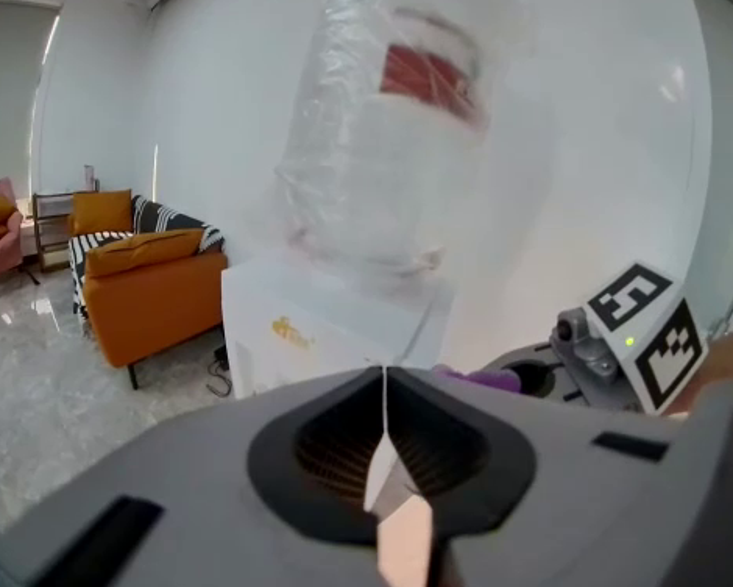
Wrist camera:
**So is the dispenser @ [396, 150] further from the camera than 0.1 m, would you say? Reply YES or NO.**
YES.

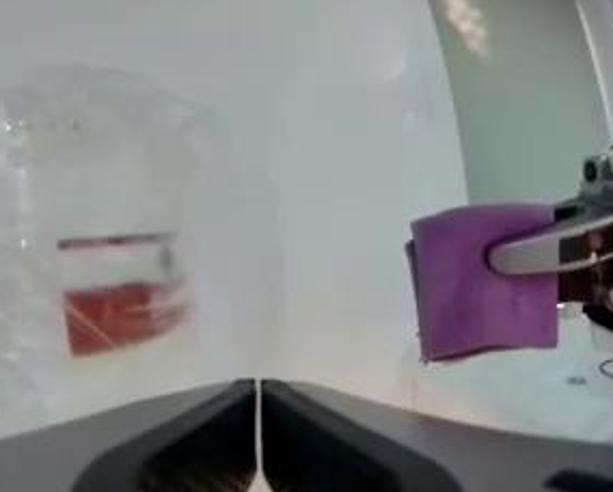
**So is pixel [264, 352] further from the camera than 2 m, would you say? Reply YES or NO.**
NO.

